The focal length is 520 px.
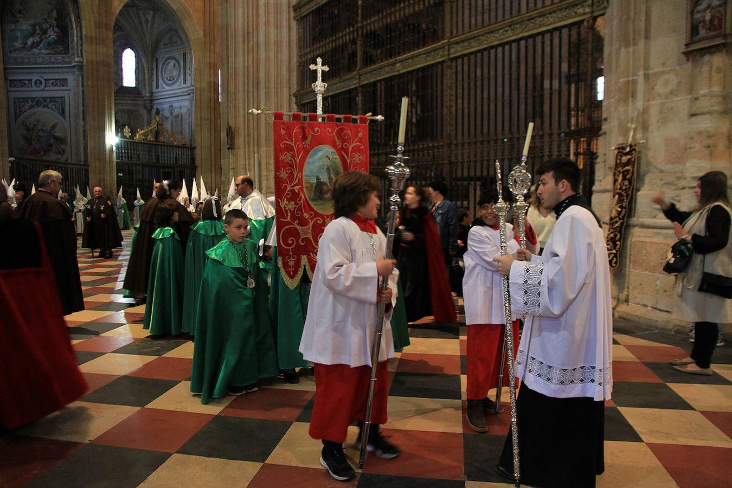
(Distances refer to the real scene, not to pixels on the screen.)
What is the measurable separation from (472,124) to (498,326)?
5019mm

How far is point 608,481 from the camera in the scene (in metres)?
2.49

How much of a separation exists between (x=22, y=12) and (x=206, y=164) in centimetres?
882

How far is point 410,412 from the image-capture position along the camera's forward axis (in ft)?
10.9

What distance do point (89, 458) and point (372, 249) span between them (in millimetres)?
1847

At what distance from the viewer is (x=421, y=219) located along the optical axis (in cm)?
507

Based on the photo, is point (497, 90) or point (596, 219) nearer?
point (596, 219)

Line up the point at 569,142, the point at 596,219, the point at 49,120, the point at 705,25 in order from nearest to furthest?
the point at 596,219 → the point at 705,25 → the point at 569,142 → the point at 49,120

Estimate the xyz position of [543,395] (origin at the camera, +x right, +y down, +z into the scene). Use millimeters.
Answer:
(752, 641, 2221)

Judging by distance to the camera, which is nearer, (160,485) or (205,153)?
(160,485)

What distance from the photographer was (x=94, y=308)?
21.5 feet

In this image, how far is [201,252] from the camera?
5156mm

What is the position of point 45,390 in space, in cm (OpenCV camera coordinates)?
(-190, 87, 311)

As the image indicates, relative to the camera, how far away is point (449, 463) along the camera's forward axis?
266cm

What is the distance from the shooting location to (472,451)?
2.79 m

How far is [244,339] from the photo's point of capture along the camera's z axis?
11.9ft

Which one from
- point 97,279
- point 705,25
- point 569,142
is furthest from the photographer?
point 97,279

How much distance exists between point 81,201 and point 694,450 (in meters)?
18.0

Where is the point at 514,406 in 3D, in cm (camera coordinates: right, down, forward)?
(68, 74, 240)

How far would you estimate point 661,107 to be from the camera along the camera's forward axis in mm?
5160

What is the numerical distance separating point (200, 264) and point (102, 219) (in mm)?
8028

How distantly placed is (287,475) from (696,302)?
3.25 meters
